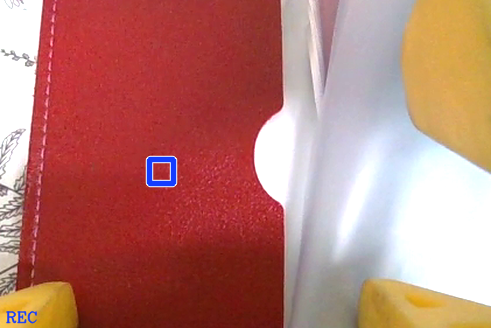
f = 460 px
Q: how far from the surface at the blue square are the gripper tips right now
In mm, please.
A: 31 mm
